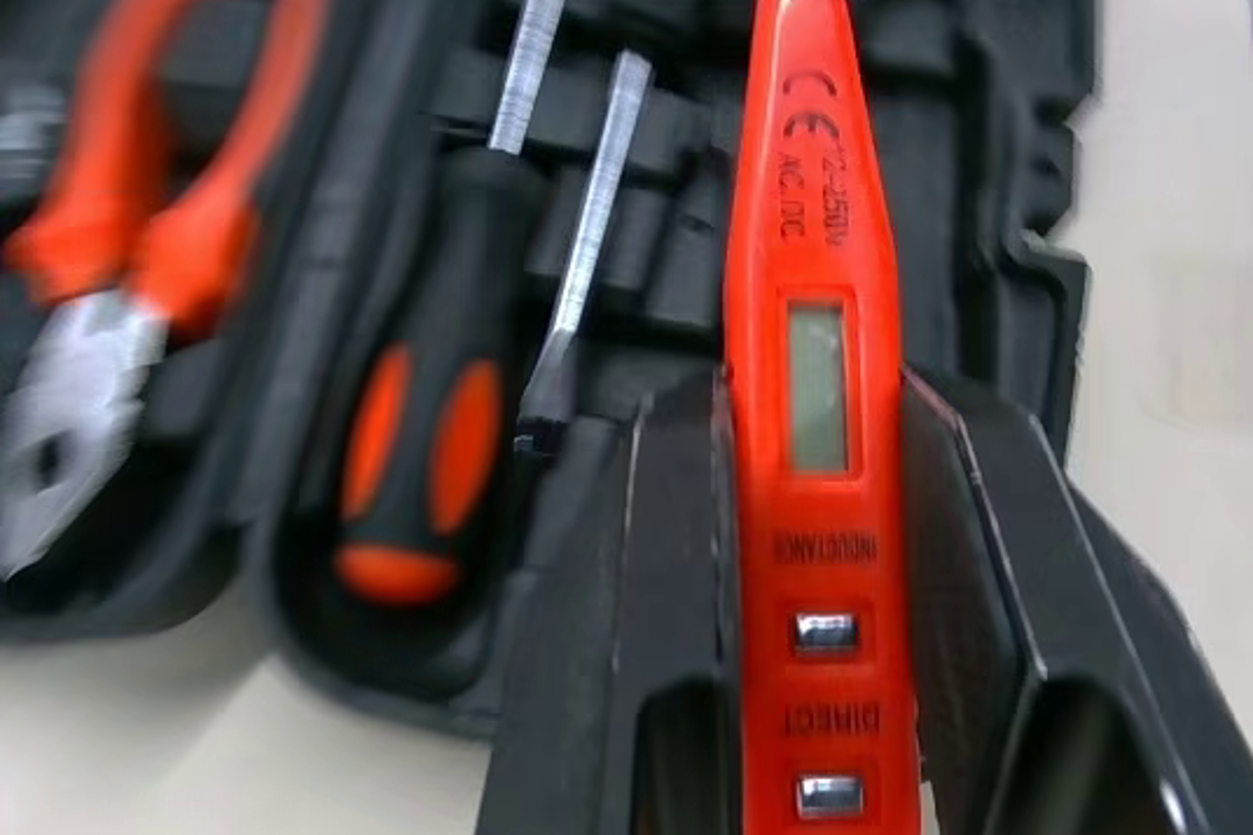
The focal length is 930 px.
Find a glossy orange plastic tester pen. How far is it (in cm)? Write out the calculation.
Location: (812, 274)
Edge pixels: (730, 385), (898, 379)
Apparent size = sqrt((898 - 730)^2 + (385 - 379)^2) = 168 px
Physical size ≈ 1.6 cm
Depth = focal length * physical size / apparent size = 930 * 1.6 / 168 = 8.9 cm
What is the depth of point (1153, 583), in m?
0.063
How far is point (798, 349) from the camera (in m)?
0.090
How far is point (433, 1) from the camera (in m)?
0.215
